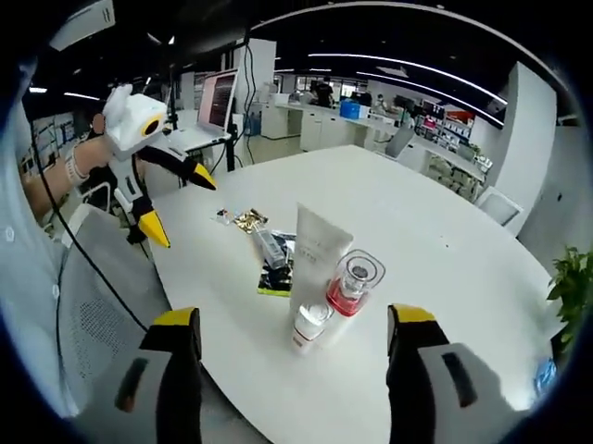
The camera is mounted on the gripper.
### depth of the small white bottle @ (308,326)
Report lengths in m.
Roughly 0.167 metres

### Estimate depth: the slim white bottle @ (270,248). Report lengths in m.
Roughly 0.347 metres

### Can you tell how far the open laptop @ (208,106) is from the camera? Report lengths in m.
Roughly 0.636 metres

### Answer this for the image: pixel (279,215) closer to the camera than the tall white tube @ (317,250)? Reply YES or NO.
NO

### How far apart are pixel (385,181) and the small white bottle @ (308,326) in real space, point to point? Report lengths in m.
Roughly 0.712 metres

### So which is further, pixel (170,269) or pixel (385,181)?
Pixel (385,181)

### Say the depth of pixel (324,331). Report lengths in m.
Roughly 0.203 metres

### How far would I have to move to get from the open laptop @ (208,106) to the tall white tube @ (317,250) in a straight line? Report lengths in m.
Roughly 0.764 metres

